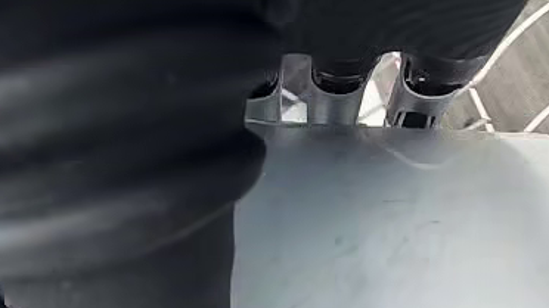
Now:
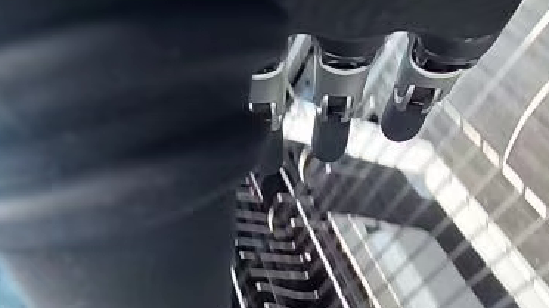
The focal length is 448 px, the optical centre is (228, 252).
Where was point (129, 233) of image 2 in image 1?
on the gripper
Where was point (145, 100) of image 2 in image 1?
on the gripper
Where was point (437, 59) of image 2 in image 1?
on the gripper
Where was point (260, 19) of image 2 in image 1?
on the gripper
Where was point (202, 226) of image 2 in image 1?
on the gripper
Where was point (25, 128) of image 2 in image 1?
on the gripper
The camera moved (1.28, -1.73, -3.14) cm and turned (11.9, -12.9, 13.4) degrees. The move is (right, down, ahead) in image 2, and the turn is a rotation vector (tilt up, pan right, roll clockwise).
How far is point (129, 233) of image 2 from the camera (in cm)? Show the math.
In image 1: it moves with the camera, so can't triangulate
Depth ≈ 5.5 cm
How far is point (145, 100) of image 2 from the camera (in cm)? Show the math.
In image 1: it moves with the camera, so can't triangulate
Depth ≈ 5.0 cm
